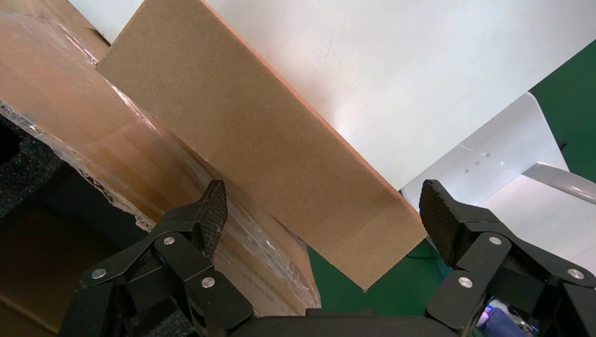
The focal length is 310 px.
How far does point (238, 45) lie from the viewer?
0.126 meters

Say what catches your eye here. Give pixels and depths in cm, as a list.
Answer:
- small box (246,140): 14.3 cm

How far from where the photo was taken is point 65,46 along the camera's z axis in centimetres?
25.0

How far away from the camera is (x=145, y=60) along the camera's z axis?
0.125 meters

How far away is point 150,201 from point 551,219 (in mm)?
862

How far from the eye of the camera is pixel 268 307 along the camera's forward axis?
0.256 meters

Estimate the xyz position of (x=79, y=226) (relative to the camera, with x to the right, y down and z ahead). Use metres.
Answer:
(-0.316, 0.078, 0.435)

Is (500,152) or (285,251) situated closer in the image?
(285,251)

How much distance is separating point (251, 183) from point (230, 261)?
124mm

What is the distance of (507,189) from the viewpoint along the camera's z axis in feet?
2.827

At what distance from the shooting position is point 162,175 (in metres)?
0.246

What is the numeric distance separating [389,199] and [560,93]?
1.007 meters

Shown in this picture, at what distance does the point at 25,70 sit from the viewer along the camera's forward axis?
19.2 centimetres

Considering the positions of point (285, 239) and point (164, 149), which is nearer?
point (164, 149)

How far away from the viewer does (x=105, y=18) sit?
0.321 meters

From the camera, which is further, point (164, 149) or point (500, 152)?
point (500, 152)

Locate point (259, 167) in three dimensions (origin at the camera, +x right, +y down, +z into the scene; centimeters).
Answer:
(-1.9, -0.2, 14.9)

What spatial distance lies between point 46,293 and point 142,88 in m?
0.406
